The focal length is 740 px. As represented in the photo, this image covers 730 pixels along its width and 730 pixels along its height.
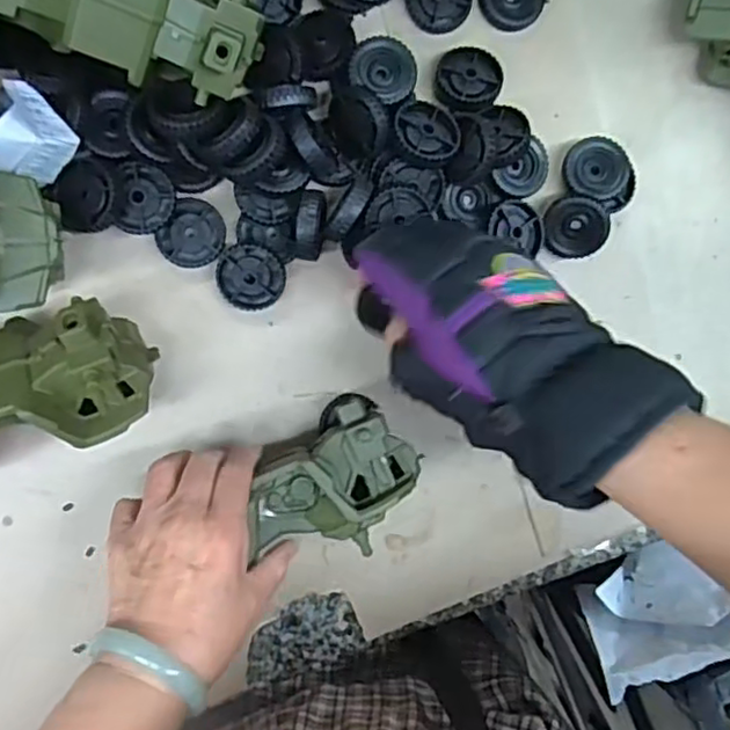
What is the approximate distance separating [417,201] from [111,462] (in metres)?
0.26

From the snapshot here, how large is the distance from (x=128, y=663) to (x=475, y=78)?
413 millimetres

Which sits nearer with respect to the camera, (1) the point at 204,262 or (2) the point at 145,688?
(2) the point at 145,688

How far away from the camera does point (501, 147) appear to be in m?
0.48

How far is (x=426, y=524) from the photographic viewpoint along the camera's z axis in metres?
0.53

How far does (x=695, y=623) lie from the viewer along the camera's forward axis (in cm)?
48.0

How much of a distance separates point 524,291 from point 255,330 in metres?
0.20

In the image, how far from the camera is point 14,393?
0.41 metres

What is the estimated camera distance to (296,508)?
45.9cm

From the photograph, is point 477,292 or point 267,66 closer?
point 477,292

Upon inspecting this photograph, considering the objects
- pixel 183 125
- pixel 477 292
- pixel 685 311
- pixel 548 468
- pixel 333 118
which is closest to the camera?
pixel 548 468

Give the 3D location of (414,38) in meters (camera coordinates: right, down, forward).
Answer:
(0.034, -0.225, 0.513)

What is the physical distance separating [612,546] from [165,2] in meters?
0.46

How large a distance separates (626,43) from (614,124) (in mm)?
55

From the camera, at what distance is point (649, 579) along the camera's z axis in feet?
1.75

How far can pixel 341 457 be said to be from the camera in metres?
0.45

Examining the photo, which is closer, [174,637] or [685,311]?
[174,637]

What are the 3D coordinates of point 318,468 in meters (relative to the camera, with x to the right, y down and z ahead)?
(-0.027, 0.061, 0.436)

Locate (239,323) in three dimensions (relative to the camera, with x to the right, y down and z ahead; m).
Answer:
(-0.084, -0.028, 0.500)

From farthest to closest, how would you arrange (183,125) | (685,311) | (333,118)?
(685,311) → (333,118) → (183,125)

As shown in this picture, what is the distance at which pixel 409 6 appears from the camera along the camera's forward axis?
0.51 meters

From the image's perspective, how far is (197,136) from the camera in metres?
0.44

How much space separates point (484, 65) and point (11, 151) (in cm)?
30.4
